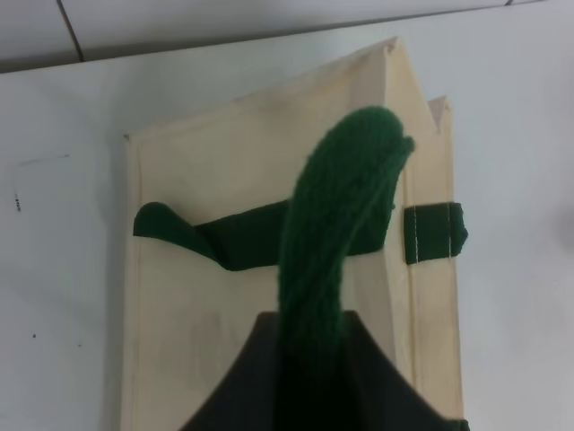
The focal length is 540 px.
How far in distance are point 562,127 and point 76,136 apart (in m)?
0.445

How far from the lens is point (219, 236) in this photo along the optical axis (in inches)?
16.41

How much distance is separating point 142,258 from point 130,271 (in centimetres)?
1.4

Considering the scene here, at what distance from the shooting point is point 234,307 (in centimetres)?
42.2

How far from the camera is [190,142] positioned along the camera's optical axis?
454 millimetres

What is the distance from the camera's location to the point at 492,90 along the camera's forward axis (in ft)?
1.720

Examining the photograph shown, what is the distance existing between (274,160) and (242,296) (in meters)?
0.109

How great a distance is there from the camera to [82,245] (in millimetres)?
446

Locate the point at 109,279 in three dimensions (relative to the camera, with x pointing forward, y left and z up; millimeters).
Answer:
(443, 142, -54)

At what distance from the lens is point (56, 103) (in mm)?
466

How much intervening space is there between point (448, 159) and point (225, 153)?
205 mm

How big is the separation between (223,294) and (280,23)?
0.841 feet

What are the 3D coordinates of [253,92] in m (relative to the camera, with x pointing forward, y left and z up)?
(0.492, 0.029, 0.107)

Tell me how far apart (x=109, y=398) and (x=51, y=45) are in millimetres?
302

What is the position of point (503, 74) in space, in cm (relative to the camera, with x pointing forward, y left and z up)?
(52.9, -20.9, 13.3)

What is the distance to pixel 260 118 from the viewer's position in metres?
0.438

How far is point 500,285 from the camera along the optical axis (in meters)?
0.485

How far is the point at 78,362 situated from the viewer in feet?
1.403
